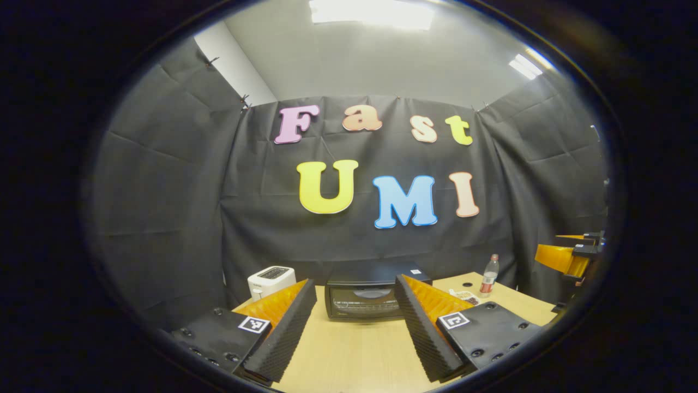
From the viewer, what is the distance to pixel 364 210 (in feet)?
3.193

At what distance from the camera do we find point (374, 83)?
2227 millimetres

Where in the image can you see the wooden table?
(360,350)

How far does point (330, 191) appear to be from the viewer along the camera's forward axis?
1017mm

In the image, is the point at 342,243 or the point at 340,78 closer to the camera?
the point at 342,243

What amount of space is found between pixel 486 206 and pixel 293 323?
128.1 cm

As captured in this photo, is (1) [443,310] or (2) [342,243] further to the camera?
(2) [342,243]

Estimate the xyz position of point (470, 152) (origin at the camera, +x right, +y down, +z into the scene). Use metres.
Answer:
(0.909, -0.396, 1.041)

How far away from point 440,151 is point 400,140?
0.300 meters

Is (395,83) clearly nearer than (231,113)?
No

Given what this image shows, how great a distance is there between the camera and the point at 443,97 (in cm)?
220.1

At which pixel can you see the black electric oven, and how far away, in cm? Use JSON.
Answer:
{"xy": [371, 298], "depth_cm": 48.2}

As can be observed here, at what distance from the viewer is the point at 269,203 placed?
0.981 metres

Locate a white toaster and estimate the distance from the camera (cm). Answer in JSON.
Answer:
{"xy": [271, 280], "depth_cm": 55.0}

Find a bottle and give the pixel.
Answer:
(488, 276)

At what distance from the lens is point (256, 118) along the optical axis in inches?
45.49

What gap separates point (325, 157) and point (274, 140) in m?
0.427

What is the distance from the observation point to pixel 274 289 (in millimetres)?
544

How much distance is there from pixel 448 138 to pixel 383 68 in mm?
1929

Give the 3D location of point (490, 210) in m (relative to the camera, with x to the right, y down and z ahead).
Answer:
(0.965, 0.093, 0.906)

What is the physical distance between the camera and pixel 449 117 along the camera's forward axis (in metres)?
1.147
